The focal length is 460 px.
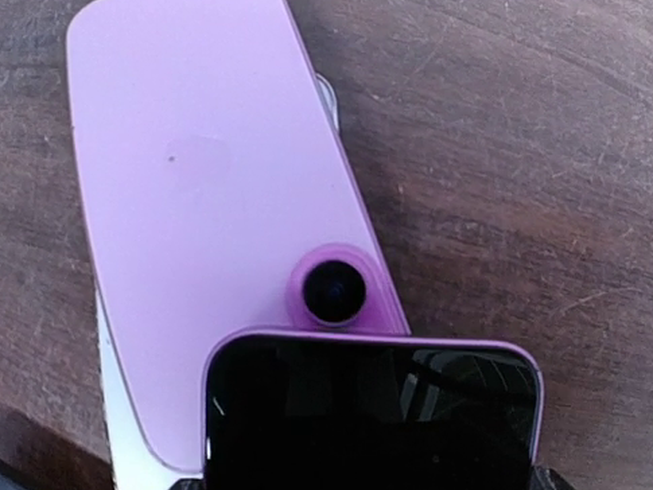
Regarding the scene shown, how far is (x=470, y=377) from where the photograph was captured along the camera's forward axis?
0.083 metres

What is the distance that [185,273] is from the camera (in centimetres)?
10.7

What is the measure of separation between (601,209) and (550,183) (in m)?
0.019

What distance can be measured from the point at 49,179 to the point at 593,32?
191 mm

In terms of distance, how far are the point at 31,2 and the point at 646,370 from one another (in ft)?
0.862

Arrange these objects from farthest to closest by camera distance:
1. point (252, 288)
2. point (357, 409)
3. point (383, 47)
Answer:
point (383, 47)
point (252, 288)
point (357, 409)

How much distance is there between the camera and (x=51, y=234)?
4.98 inches

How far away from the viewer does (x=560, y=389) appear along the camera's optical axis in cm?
11.1

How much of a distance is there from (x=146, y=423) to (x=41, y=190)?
83 mm

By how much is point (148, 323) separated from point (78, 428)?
0.048 metres

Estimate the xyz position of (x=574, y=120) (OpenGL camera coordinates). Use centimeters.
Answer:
(7.7, 4.0, -12.5)

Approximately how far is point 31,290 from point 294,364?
3.77 inches

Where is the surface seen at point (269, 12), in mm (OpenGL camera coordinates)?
(-17, 66, -118)

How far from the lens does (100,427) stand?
0.380 feet

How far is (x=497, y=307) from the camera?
116 mm

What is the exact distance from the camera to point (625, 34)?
130 mm

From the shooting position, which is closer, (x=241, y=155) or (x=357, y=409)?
(x=357, y=409)

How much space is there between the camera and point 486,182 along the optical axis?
12.2 cm

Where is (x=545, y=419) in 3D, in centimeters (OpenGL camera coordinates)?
(6.0, -4.8, -11.0)

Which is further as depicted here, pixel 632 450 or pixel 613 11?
pixel 613 11

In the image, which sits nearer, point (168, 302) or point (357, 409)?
point (357, 409)

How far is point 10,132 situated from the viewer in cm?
13.4

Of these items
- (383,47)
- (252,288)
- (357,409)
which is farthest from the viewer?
(383,47)
